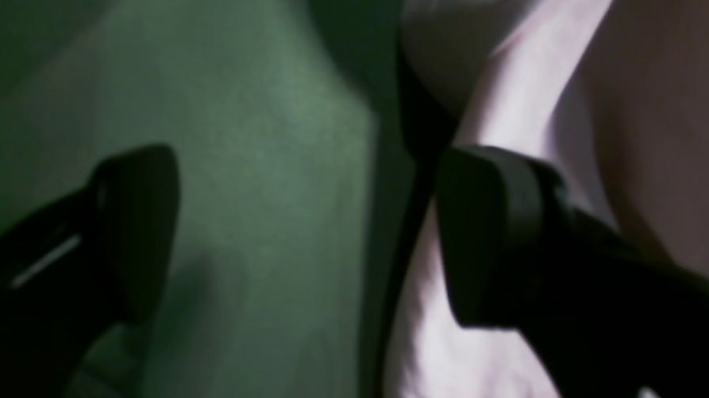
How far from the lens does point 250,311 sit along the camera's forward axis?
0.561ft

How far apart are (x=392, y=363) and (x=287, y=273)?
6.4 cm

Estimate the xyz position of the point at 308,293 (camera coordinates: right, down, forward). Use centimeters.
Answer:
(-2.0, 4.0, 18.2)

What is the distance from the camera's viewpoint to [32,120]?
0.139 meters

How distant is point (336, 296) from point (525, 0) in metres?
0.139

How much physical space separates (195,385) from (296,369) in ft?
0.134

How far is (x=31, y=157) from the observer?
139 millimetres

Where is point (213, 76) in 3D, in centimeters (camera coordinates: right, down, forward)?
(-5.6, -4.9, 16.6)

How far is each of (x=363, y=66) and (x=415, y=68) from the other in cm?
2.7

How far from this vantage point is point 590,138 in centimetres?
24.8

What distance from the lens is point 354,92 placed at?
193 millimetres

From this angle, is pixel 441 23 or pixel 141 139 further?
pixel 441 23

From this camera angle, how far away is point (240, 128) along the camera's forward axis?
0.171 m

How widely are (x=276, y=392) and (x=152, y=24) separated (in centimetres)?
15.4

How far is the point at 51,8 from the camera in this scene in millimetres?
142

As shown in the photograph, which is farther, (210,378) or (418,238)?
(418,238)

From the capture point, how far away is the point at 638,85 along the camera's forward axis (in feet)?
0.755

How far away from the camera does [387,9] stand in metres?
0.202

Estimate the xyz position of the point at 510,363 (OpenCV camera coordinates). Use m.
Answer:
(0.078, 0.083, 0.225)

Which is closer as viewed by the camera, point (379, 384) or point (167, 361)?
point (167, 361)

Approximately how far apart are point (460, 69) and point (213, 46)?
10.5cm
